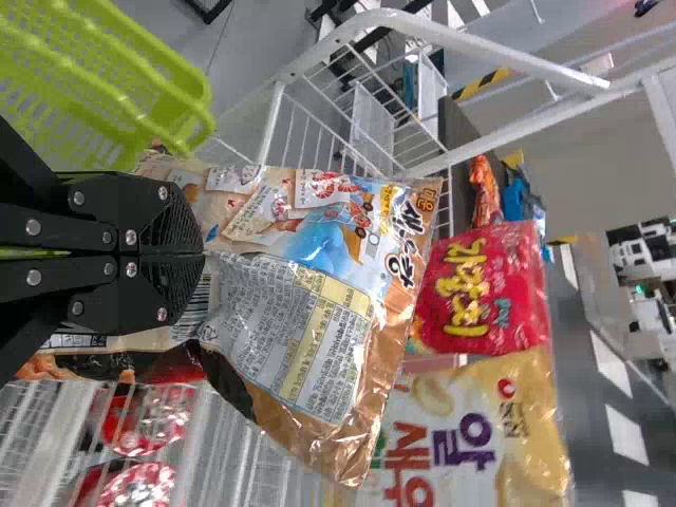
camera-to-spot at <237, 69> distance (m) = 1.80
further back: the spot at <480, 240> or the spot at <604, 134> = spot at <604, 134>
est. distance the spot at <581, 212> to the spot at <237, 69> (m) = 1.85
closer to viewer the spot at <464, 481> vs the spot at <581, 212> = spot at <464, 481>
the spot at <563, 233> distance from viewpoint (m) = 2.32
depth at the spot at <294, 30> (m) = 2.19
